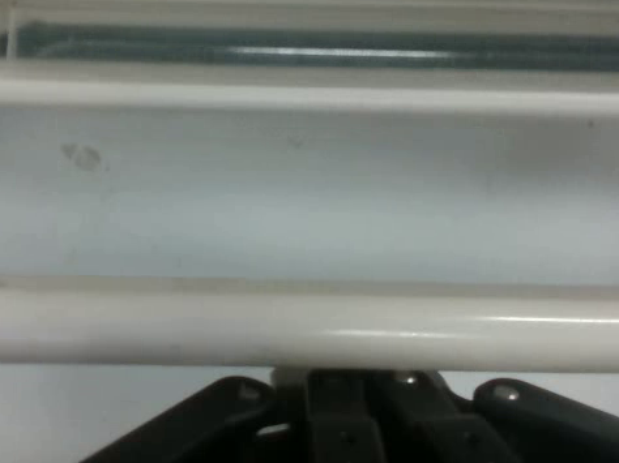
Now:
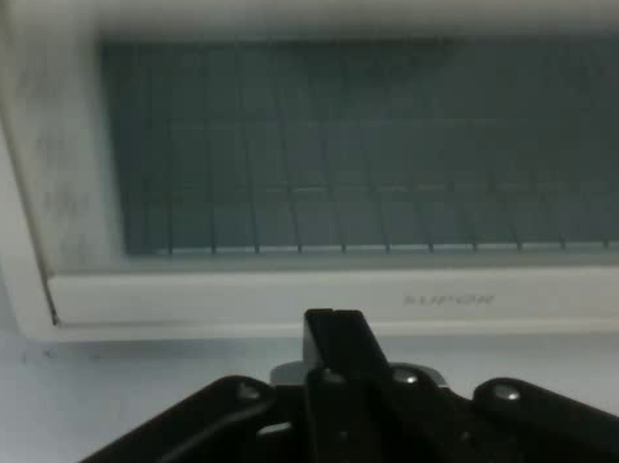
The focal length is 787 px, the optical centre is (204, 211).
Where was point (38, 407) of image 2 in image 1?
out of view
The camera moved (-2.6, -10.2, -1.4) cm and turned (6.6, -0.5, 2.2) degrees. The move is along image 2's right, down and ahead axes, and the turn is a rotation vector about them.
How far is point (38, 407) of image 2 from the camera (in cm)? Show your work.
In image 1: out of view, so can't triangulate
Depth by eye: about 40.3 cm
